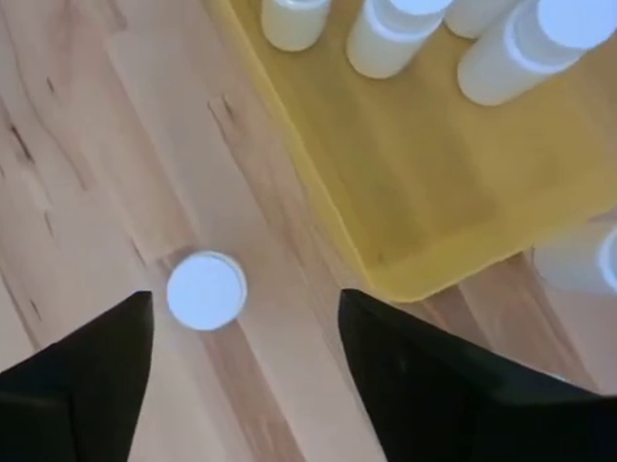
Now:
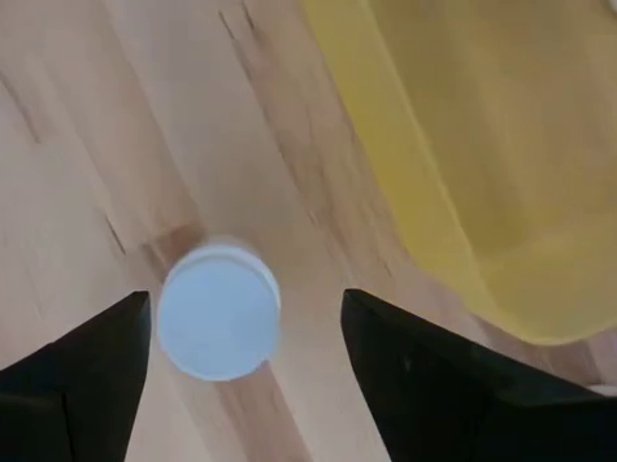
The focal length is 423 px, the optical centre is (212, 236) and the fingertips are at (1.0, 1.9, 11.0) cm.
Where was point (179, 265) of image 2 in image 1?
[180, 266]
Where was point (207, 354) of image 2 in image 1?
[195, 311]
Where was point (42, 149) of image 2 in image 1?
[88, 196]
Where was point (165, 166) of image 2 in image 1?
[173, 205]
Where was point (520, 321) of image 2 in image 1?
[408, 294]
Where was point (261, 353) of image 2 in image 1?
[231, 314]
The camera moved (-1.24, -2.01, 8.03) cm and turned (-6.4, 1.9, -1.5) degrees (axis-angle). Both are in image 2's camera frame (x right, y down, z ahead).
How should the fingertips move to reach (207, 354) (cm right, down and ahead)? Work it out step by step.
In image 1: (195, 311)
Lens distortion: small
With the camera's turn undone = (195, 311) rotated by (6.4, -1.9, 1.5) degrees = (180, 262)
Shift in y = 262 − 354 = -92 px
Pixels from centre = 262 − 236 = 26 px
Depth = (focal length × move down − pixels from centre × move ahead) / shift = (423 × (-2.01) − 26 × 8.03) / (-92) = (-850.23 − 208.78) / (-92) = -1059.01 / (-92) = 11.5 cm
Right of the camera = (x − centre x) × depth / focal length = (207 − 212) × 11.5 / 423 = -0.1 cm
Down from the camera = (y − centre y) × depth / focal length = (354 − 236) × 11.5 / 423 = 3.2 cm
Offset = (right, down, depth) − fingertips = (-0.1, 3.2, 11.5) − (1.0, 1.9, 11.0) = (-1.1, 1.3, 0.5) cm
If I closed now, would that point be between the fingertips? maybe
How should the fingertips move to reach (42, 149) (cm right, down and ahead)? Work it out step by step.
In image 1: (88, 196)
Lens distortion: small
With the camera's turn undone = (88, 196) rotated by (6.4, -1.9, 1.5) degrees = (72, 143)
Shift in x = 72 − 42 = 30 px
Pixels from centre = 72 − 212 = -140 px
Depth = (focal length × move right − pixels from centre × move ahead) / shift = (423 × (-1.24) − (-140) × 8.03) / 30 = (-524.52 − (-1124.2)) / 30 = 599.68 / 30 = 20.0 cm
Right of the camera = (x − centre x) × depth / focal length = (42 − 212) × 20.0 / 423 = -8.0 cm
Down from the camera = (y − centre y) × depth / focal length = (149 − 236) × 20.0 / 423 = -4.1 cm
Offset = (right, down, depth) − fingertips = (-8.0, -4.1, 20.0) − (1.0, 1.9, 11.0) = (-9.0, -6.0, 9.0) cm
If I closed now, would that point be between the fingertips? no
